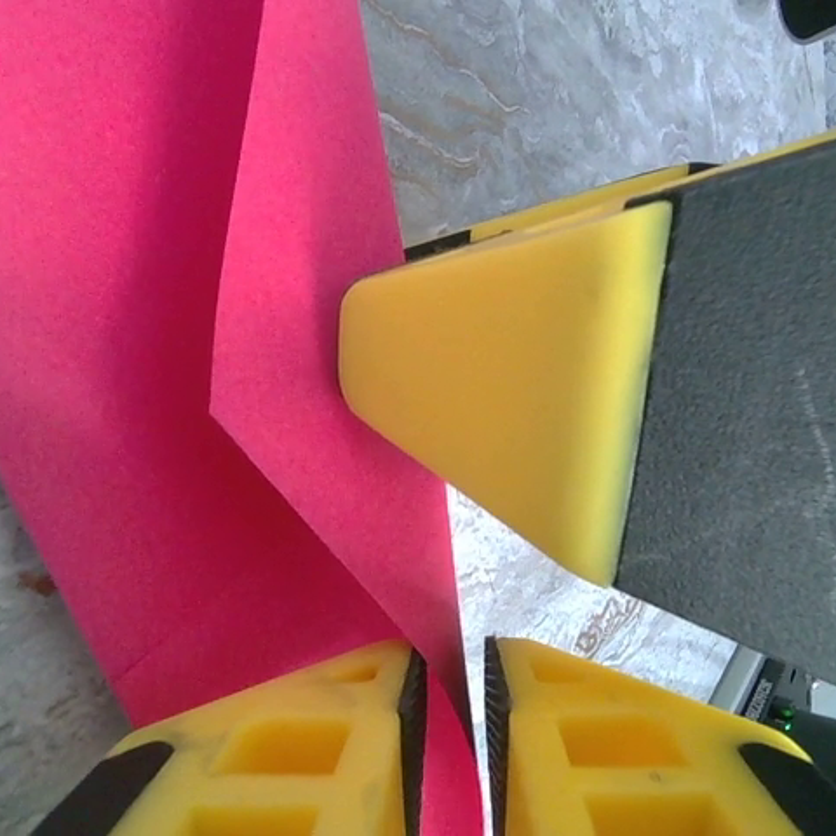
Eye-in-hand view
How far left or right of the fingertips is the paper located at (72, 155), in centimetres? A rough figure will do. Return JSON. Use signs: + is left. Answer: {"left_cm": 4}
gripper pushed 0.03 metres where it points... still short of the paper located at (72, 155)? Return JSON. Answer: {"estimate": false}
